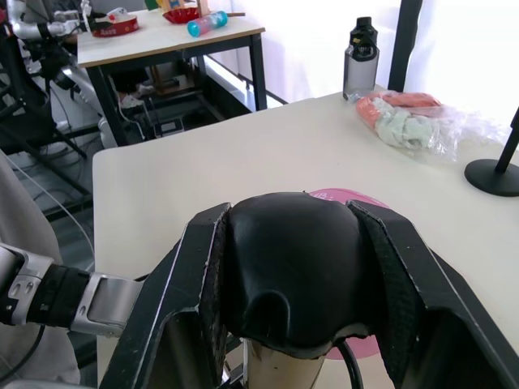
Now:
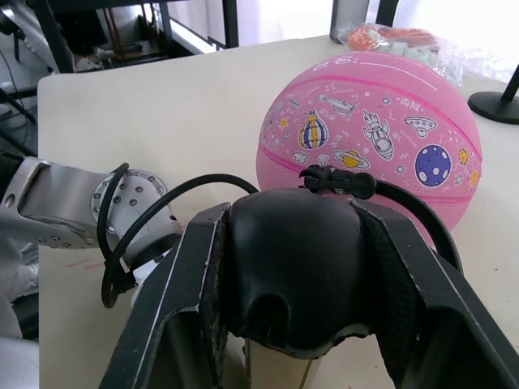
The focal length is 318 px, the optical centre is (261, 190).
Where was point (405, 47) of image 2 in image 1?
[407, 117]
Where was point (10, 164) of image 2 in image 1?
[82, 282]
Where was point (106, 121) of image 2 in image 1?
[146, 196]
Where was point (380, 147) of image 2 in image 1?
hidden
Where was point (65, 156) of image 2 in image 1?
[114, 232]
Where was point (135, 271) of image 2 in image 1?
hidden
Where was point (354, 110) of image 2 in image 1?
hidden
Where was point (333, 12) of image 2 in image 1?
[345, 75]
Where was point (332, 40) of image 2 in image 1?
[346, 99]
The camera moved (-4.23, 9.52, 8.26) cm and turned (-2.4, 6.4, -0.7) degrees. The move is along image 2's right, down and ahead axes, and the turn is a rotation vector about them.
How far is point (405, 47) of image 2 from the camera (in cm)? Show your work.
Match in image 1: (407, 117)
Lens distortion: small
Corrected for the turn = (407, 117) rotated by (2.4, -6.4, 0.7) degrees = (368, 108)
Shift in y = 108 - 47 = 61 px
Pixels from centre = 108 - 190 = -82 px
Depth = (focal length · move down - pixels from centre · move ahead) / shift = (318 · 9.52 - (-82) · 8.26) / 61 = (3027.36 - (-677.32)) / 61 = 3704.68 / 61 = 60.7 cm
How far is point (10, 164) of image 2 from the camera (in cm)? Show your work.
Match in image 1: (82, 282)
Lens distortion: small
Corrected for the turn = (82, 282) rotated by (2.4, -6.4, 0.7) degrees = (33, 271)
Shift in y = 271 - 164 = 107 px
Pixels from centre = 271 - 190 = 81 px
Depth = (focal length · move down - pixels from centre · move ahead) / shift = (318 · 9.52 - 81 · 8.26) / 107 = (3027.36 - 669.06) / 107 = 2358.3 / 107 = 22.0 cm
